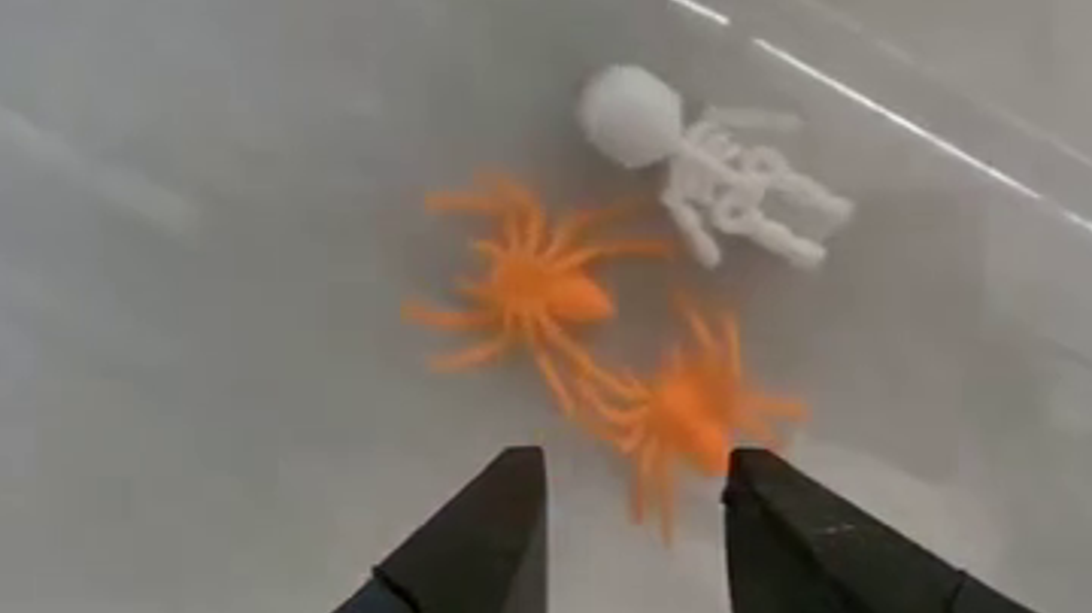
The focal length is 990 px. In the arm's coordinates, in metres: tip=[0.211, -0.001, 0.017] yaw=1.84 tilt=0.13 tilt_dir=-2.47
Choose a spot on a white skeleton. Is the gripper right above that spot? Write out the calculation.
White skeleton: at (723, 177)
Spot straight below the gripper: (652, 430)
Error right in the image ≈ 0.008 m
Error up in the image ≈ 0.034 m
Image right, in the arm's axes = (cos(yaw), sin(yaw)) = (cos(1.84), sin(1.84)) = (-0.266, 0.964)
Image up, in the arm's axes = (-sin(yaw), cos(yaw)) = (-0.964, -0.266)
Move = error right * image right + error up * image up = 0.008 * (-0.266, 0.964) + 0.034 * (-0.964, -0.266) = (-0.035, -0.001) m
Target = tip + move = (0.211, -0.001) + (-0.035, -0.001) = (0.176, -0.002) m
Distance to move = sqrt((-0.035)^2 + (-0.001)^2) = 0.035 m
Lined up (within 0.02 m)? 0.035 >= 0.02, so no
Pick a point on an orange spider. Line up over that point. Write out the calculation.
Orange spider: at (541, 292)
Spot straight below the gripper: (652, 430)
Error right in the image ≈ -0.015 m
Error up in the image ≈ 0.019 m
Image right, in the arm's axes = (cos(yaw), sin(yaw)) = (cos(1.84), sin(1.84)) = (-0.266, 0.964)
Image up, in the arm's axes = (-sin(yaw), cos(yaw)) = (-0.964, -0.266)
Move = error right * image right + error up * image up = -0.015 * (-0.266, 0.964) + 0.019 * (-0.964, -0.266) = (-0.014, -0.020) m
Target = tip + move = (0.211, -0.001) + (-0.014, -0.020) = (0.197, -0.021) m
Distance to move = sqrt((-0.014)^2 + (-0.020)^2) = 0.024 m
Lined up before moving (within 0.02 m)? 0.024 >= 0.02, so no
